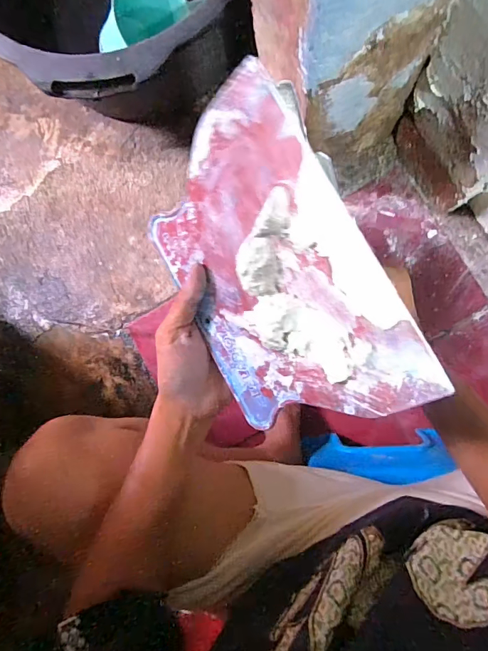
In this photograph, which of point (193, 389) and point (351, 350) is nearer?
point (351, 350)

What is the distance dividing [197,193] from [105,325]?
21.82 inches

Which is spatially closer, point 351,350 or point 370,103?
point 351,350

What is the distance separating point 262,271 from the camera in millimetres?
247

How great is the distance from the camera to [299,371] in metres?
0.262

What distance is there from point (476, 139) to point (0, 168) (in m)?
0.884

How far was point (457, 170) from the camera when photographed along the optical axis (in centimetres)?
60.2

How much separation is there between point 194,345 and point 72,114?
0.774 meters

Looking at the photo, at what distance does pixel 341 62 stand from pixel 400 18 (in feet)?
0.219

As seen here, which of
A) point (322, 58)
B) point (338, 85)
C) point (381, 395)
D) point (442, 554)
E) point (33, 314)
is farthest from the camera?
point (33, 314)

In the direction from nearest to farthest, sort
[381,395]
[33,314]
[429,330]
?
[381,395], [429,330], [33,314]

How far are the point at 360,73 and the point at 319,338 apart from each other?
38.8cm

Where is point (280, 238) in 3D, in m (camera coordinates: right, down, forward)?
(0.022, -0.052, 0.245)

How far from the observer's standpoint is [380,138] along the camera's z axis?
27.72 inches

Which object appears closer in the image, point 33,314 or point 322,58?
point 322,58

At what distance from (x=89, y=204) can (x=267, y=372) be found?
67.5cm

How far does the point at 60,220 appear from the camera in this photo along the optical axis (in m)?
0.813

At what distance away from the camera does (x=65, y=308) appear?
31.00 inches

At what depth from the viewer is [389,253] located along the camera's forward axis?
73.1 cm

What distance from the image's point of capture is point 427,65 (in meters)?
0.533

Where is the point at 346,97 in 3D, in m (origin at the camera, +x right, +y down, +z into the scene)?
(0.130, -0.287, 0.511)

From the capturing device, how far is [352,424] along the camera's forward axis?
0.723m

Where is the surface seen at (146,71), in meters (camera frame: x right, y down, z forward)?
(-0.145, -0.375, 0.600)
